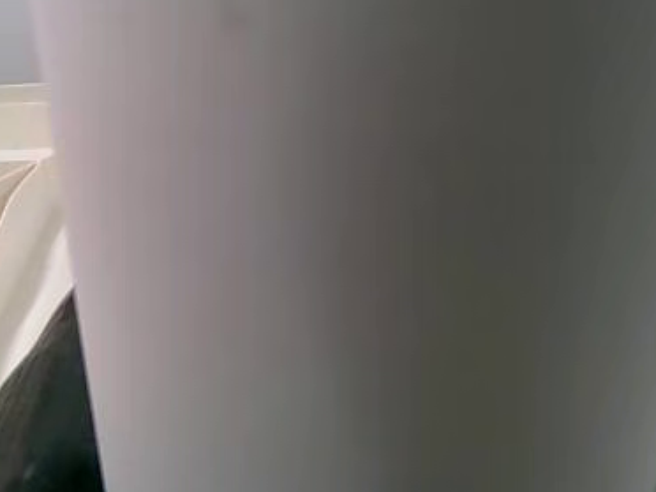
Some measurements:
> how about the leg at (390, 212), is it farther than 0.03 metres from the camera
Yes.
> Camera distance of the spot at pixel (272, 469)?
About 0.058 metres.
> How far from the camera would you say the spot at pixel (201, 454) is?
It's about 0.058 metres away.
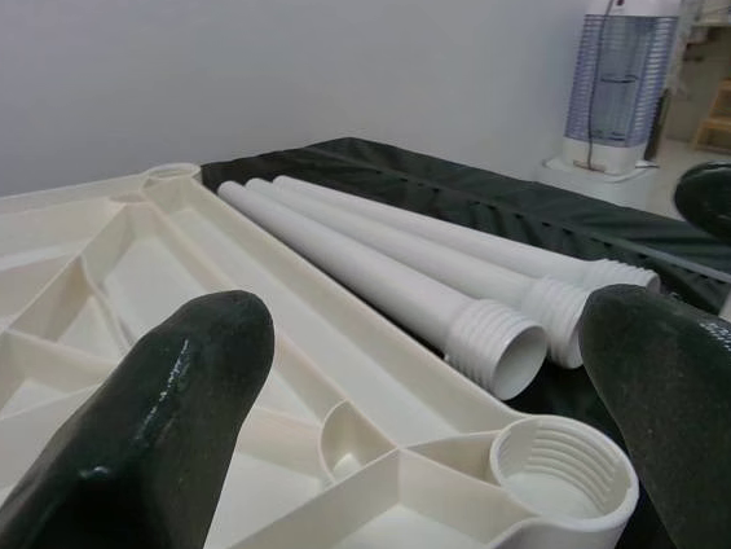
> how about the socket at (562, 461), is it farther than 0.1 metres from the camera
Yes.
> Camera distance of the spot at pixel (298, 154)?
About 0.745 metres.
> How far from the camera would you say the spot at pixel (144, 389) is?
It's about 0.065 metres away.
